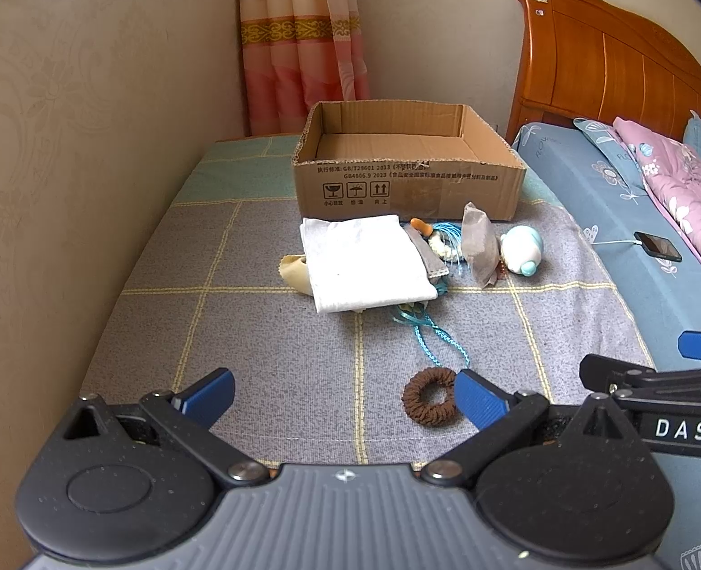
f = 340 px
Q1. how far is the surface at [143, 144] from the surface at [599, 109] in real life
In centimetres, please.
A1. about 146.3 centimetres

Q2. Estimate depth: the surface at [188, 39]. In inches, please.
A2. about 16.6 inches

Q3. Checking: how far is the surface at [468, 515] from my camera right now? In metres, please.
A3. about 0.046 metres

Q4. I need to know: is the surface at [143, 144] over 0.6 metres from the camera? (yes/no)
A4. no

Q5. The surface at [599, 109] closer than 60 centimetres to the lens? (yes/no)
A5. no

